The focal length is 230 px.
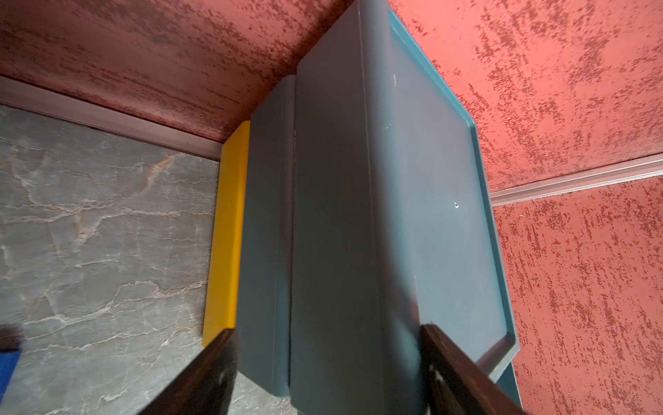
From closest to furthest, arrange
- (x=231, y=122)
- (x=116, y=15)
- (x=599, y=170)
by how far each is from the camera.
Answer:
(x=116, y=15)
(x=231, y=122)
(x=599, y=170)

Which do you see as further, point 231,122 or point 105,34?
point 231,122

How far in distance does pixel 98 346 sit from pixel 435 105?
313mm

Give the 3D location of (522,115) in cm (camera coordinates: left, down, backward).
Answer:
(-24.1, -10.4, -28.8)

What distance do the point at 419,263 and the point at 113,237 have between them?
248 millimetres

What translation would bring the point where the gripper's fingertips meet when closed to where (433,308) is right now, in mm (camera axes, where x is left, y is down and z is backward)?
(-50, -5, -15)

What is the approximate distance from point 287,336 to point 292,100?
0.484ft

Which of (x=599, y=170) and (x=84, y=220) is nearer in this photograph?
(x=84, y=220)

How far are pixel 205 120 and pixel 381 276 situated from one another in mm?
261

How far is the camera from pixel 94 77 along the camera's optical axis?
200mm

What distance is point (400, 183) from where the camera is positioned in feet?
0.339

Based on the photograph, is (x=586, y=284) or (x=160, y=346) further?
(x=586, y=284)

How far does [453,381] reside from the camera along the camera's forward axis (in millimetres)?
71

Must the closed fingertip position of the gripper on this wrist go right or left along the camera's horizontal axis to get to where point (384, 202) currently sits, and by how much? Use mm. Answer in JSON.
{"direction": "right", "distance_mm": 24}

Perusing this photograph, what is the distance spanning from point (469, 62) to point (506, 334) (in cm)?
21.8

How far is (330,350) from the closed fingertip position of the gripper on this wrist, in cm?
1.7

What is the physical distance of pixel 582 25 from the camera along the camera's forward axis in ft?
0.576

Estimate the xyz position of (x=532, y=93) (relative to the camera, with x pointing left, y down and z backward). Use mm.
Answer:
(-218, -112, -248)

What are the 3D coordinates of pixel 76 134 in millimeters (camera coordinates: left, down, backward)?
(216, -57, -199)

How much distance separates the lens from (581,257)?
52.2cm

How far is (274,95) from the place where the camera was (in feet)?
0.626

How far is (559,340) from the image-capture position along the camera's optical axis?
53.0cm

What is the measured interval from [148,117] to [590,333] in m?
0.871

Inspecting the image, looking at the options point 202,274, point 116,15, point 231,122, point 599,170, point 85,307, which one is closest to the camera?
point 116,15

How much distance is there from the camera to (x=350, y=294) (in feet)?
0.340

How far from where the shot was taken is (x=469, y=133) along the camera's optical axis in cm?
23.5

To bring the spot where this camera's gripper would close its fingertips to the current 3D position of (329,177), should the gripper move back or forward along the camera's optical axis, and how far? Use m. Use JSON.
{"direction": "forward", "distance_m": 0.031}
